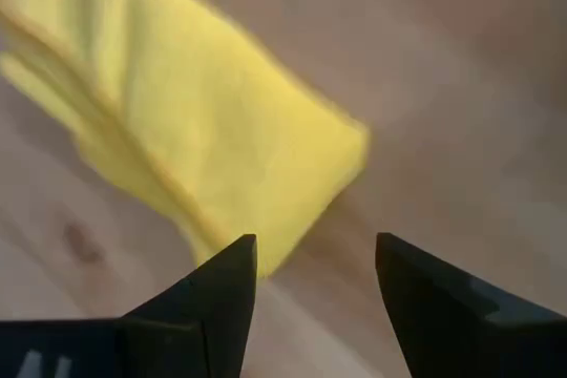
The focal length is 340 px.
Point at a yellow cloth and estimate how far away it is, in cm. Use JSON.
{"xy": [203, 129], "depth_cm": 17.5}
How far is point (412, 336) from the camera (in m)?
0.08
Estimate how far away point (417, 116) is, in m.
0.15
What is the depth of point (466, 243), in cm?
14.4
